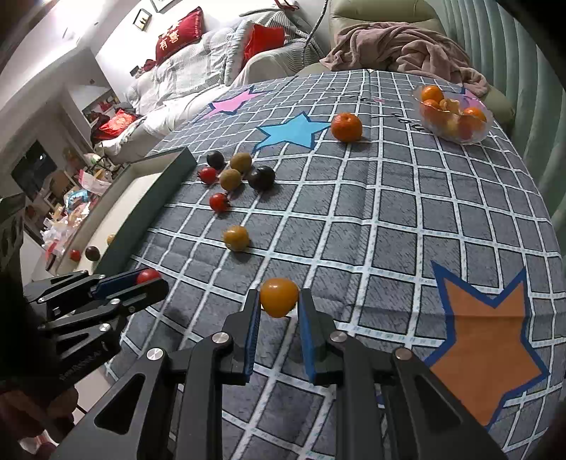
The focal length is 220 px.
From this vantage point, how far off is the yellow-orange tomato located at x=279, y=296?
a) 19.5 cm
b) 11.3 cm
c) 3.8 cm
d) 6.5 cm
b) 11.3 cm

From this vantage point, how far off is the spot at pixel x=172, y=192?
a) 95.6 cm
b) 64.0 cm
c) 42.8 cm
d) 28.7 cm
d) 28.7 cm

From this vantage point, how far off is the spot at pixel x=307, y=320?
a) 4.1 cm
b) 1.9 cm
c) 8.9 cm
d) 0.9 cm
c) 8.9 cm

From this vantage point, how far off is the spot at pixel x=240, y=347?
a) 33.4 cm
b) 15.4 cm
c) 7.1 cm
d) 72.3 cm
c) 7.1 cm

